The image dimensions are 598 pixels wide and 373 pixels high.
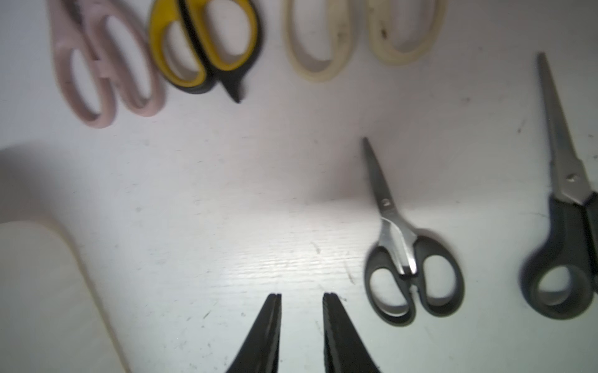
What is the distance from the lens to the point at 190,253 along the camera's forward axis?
0.16 meters

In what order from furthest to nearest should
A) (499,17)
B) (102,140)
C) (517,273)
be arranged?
(102,140), (517,273), (499,17)

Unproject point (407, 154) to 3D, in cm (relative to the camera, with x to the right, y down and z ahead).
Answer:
(6.4, -1.7, 12.1)

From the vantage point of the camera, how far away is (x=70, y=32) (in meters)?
0.14

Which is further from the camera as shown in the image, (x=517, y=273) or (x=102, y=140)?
(x=102, y=140)

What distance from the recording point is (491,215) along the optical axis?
120mm

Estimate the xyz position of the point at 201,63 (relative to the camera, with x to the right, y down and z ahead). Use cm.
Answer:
(-5.3, -6.3, 11.6)

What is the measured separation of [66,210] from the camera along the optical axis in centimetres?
16.6

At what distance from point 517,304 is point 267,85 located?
19.7 cm

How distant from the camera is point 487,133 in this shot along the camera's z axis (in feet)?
0.37

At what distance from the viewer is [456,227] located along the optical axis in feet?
0.41

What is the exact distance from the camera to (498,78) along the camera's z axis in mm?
107

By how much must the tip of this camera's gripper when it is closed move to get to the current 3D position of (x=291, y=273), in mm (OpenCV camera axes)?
(-5, 7, 52)

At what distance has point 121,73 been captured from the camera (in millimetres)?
135

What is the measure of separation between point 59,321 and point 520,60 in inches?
12.98

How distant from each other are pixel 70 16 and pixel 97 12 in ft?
0.08

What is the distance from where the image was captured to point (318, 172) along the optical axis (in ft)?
0.43

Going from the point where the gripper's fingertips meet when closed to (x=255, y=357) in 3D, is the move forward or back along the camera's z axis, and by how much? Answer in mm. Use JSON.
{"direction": "back", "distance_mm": 33}

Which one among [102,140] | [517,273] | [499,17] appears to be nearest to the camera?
[499,17]

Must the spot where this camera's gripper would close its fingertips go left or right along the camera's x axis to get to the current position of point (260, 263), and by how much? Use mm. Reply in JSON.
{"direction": "left", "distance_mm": 27}

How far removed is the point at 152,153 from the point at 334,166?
0.12 metres

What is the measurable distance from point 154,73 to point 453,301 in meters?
0.23

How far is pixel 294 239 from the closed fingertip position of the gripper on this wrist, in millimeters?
50

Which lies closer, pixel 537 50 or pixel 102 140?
pixel 537 50

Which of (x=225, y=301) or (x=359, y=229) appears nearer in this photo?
(x=359, y=229)

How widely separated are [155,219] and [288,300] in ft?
0.37

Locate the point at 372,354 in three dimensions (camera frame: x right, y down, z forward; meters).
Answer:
(0.054, 0.113, 0.150)
